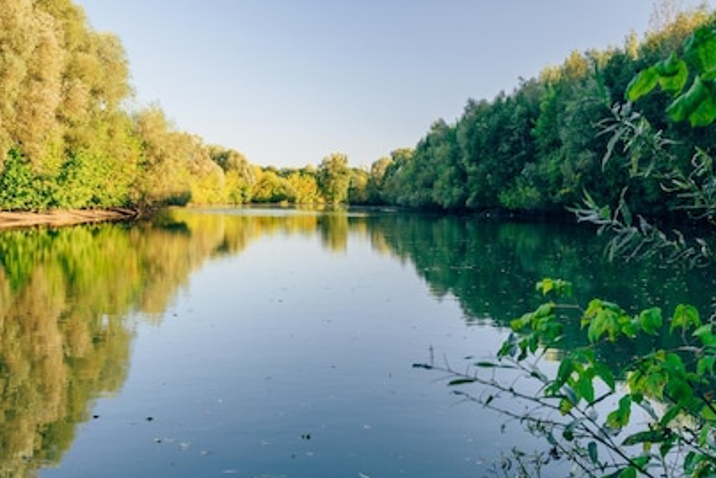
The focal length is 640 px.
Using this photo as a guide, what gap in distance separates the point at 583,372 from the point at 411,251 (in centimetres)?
3371

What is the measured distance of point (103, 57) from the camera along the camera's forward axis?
194ft

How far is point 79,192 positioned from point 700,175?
65.7m

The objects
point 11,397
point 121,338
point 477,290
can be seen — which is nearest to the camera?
point 11,397

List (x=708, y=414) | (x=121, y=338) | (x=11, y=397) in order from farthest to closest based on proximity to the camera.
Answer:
(x=121, y=338) → (x=11, y=397) → (x=708, y=414)

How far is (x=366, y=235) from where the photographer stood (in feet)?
165

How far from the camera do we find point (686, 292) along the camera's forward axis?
20.0m

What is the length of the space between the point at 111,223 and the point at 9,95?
23803 mm

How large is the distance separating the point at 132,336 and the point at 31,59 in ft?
119

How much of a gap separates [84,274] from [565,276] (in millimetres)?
18194

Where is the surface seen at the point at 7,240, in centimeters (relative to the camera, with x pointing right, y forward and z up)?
(-2087, 3779, -9)

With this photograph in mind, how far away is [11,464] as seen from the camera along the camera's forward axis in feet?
26.2

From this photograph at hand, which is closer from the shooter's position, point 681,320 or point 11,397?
point 681,320

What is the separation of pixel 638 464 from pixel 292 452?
21.1 ft

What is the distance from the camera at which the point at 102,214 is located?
6987 cm

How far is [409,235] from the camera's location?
5043cm

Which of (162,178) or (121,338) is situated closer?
(121,338)

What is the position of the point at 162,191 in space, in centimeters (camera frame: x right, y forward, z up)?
(-2338, 7582, 578)

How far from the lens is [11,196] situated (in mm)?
54842

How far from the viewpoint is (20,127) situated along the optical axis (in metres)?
43.6

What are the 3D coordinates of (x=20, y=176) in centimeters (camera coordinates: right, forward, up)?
(-2899, 5427, 537)

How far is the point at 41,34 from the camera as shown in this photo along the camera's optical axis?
43.5m

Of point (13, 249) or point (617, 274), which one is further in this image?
point (13, 249)
